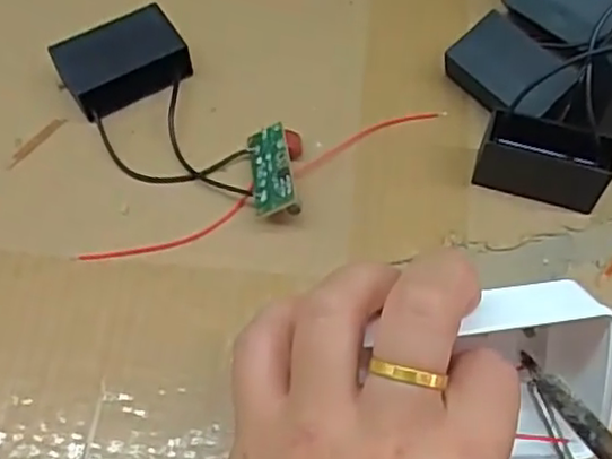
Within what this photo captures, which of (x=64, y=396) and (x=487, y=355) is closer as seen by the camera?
(x=487, y=355)

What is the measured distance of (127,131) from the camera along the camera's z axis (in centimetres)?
30.0

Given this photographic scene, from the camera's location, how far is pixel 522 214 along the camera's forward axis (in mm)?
279

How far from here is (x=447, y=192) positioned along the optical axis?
28.6 cm

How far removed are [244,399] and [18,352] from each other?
102 mm

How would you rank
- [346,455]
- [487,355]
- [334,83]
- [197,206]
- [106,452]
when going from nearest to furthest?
[346,455], [487,355], [106,452], [197,206], [334,83]

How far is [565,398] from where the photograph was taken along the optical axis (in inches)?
8.43

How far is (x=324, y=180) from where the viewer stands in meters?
0.29

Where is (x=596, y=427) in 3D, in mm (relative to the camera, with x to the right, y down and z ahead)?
(84, 57, 205)

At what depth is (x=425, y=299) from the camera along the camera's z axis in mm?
170

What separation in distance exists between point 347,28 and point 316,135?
0.198 ft

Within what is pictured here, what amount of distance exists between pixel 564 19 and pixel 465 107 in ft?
0.18

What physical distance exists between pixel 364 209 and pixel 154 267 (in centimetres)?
8.2

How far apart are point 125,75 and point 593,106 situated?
0.18 m

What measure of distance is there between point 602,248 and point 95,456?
0.642ft

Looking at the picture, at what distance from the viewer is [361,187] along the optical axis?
0.29 m

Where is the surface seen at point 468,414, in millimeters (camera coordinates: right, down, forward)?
(41, 47, 180)

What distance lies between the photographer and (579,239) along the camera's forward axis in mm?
275

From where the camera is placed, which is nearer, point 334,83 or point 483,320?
point 483,320

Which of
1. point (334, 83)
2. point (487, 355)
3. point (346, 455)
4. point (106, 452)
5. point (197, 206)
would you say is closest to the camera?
point (346, 455)

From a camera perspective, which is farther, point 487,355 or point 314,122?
point 314,122

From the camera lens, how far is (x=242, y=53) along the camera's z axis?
1.037ft

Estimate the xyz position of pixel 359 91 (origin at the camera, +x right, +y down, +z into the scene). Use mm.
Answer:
(23, -58, 309)
